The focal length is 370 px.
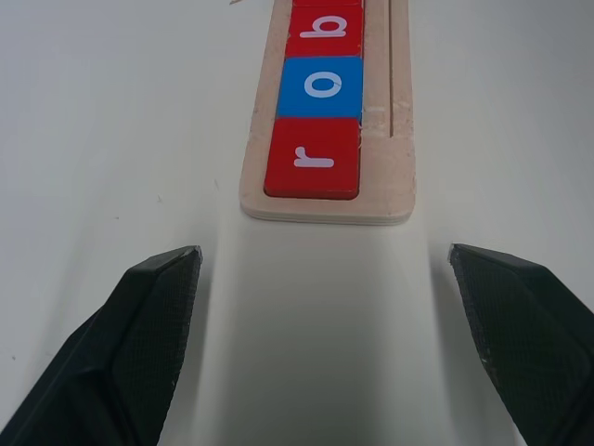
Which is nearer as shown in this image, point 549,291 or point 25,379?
point 549,291

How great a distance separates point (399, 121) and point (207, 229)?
8.0cm

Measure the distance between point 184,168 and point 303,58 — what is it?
0.213 ft

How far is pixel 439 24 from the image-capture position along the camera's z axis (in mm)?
160

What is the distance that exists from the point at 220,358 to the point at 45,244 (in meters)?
0.08

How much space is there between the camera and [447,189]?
0.413 feet

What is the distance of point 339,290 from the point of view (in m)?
0.12

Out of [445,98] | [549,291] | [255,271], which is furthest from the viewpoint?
[445,98]

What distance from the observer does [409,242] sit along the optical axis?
119 mm

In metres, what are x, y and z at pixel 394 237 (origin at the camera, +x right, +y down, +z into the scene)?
(0.032, 0.004, 0.121)

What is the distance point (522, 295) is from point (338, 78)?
101 millimetres

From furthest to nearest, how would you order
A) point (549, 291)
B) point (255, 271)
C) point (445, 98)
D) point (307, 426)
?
point (445, 98)
point (255, 271)
point (307, 426)
point (549, 291)

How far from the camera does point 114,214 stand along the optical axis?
138 millimetres

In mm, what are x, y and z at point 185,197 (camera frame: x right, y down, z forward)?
(-42, -10, 137)

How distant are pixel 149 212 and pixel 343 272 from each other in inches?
2.95

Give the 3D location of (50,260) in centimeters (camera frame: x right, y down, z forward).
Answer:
(-9.0, 1.3, 13.2)

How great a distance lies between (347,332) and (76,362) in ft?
0.24

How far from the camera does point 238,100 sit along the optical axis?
0.508ft

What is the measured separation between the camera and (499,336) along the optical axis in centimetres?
8.0

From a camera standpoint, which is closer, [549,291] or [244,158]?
[549,291]

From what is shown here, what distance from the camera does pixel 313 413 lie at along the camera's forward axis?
102 mm

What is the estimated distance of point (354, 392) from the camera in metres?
0.10

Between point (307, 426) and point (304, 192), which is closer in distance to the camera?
point (307, 426)
